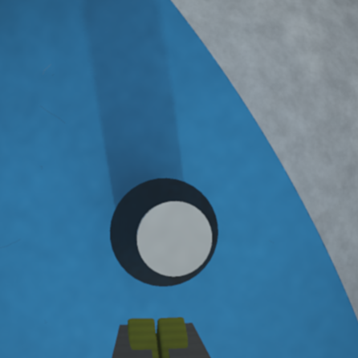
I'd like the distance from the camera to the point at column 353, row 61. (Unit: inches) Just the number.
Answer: 42.1
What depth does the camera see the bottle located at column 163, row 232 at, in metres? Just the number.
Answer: 0.139
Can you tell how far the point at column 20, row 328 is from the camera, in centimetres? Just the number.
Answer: 26.7
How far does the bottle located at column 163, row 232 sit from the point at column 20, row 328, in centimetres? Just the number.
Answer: 21.3
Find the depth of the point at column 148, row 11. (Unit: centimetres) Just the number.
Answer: 31.0
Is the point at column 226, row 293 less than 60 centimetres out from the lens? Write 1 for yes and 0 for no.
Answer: 1
